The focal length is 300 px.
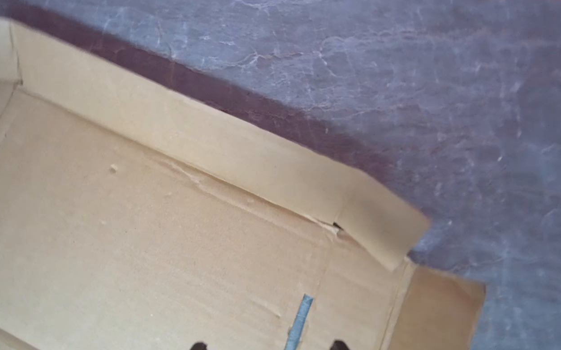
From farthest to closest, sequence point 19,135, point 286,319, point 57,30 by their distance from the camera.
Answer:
point 57,30, point 19,135, point 286,319

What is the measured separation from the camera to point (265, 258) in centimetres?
21.8

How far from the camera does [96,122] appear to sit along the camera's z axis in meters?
0.238

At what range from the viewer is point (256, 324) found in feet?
0.678

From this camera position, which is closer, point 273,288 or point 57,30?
point 273,288

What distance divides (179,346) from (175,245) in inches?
2.57

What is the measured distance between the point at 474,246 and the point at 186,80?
25.1 cm

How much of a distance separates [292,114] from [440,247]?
0.144 metres

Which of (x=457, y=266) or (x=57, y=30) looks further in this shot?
(x=57, y=30)

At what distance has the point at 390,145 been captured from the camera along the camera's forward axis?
0.241 metres

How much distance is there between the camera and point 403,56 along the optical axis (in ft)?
0.848

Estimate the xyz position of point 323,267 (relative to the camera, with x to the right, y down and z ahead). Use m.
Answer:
(0.031, 0.063, 0.218)

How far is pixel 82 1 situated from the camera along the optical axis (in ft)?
0.865

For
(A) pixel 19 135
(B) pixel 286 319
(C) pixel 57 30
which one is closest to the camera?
(B) pixel 286 319

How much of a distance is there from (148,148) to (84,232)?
7.5 cm

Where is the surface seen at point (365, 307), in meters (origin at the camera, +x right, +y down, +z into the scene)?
(0.059, 0.088, 0.213)

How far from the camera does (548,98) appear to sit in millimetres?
253

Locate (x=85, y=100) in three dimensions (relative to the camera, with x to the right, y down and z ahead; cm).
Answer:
(-15.7, -5.5, 23.7)

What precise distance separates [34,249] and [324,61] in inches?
10.35

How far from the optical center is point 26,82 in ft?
0.797

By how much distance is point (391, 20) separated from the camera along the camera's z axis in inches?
10.46

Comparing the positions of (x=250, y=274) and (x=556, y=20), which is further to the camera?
(x=556, y=20)

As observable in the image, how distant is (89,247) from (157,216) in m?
0.054
